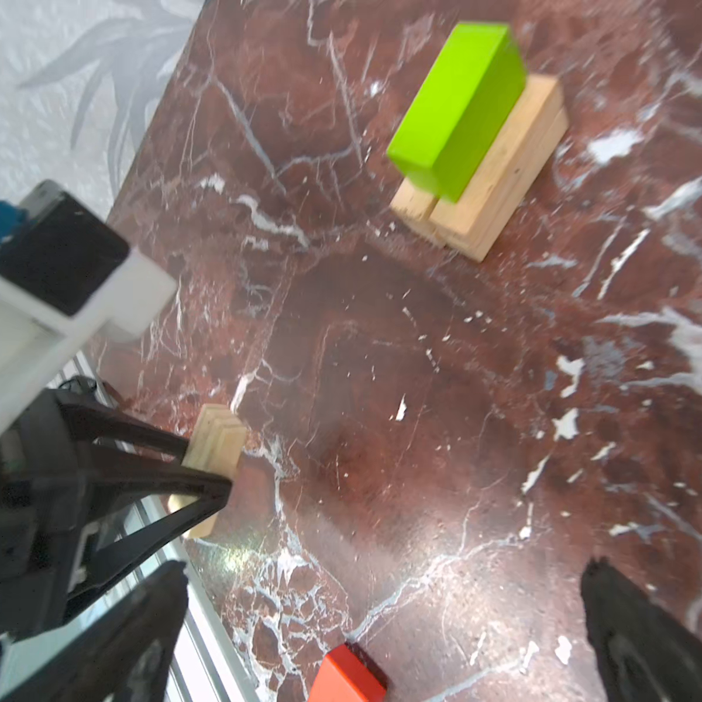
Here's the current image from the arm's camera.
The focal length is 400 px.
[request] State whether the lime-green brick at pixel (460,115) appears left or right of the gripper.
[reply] For the lime-green brick at pixel (460,115), it's right.
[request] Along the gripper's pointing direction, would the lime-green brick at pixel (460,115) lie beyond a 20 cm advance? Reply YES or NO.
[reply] NO
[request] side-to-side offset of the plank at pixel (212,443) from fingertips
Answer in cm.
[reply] 8.4 cm left, roughly.
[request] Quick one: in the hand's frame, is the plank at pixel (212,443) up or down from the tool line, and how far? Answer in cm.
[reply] The gripper should go 4.2 cm down.
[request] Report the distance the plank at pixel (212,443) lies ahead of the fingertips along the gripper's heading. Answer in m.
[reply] Approx. 0.102 m.
